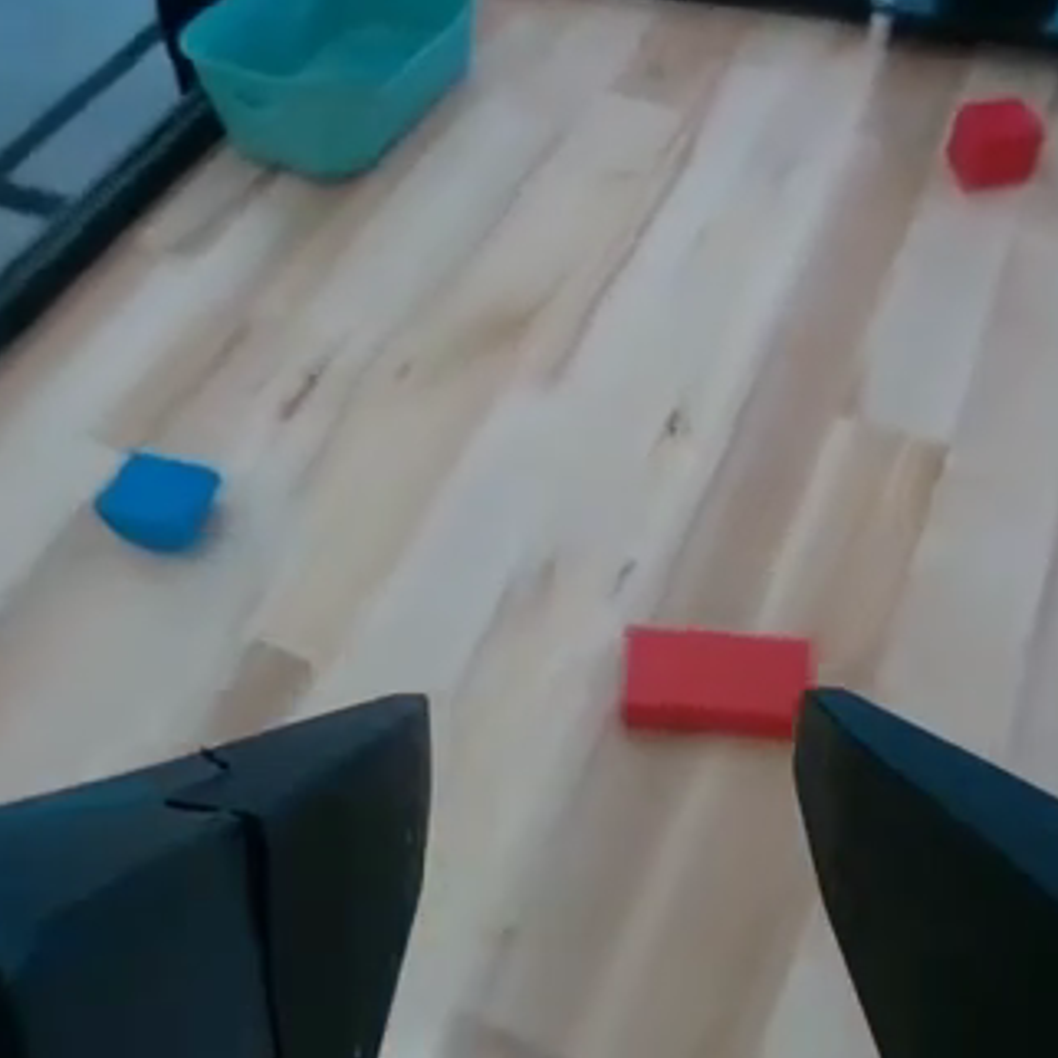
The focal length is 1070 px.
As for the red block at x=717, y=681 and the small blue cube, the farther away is the small blue cube.
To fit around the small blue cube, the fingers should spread 0.039 metres.
